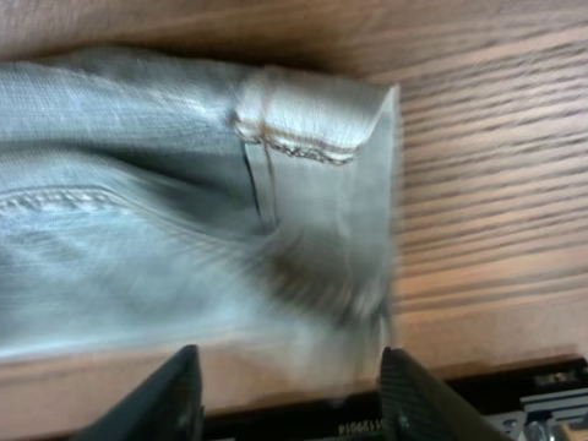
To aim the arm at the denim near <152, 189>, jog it 2.1 inches to the left and 0.8 inches up.
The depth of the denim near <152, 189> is 5.7 inches.
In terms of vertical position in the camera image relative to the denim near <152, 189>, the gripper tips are further down.
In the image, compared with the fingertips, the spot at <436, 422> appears lower.
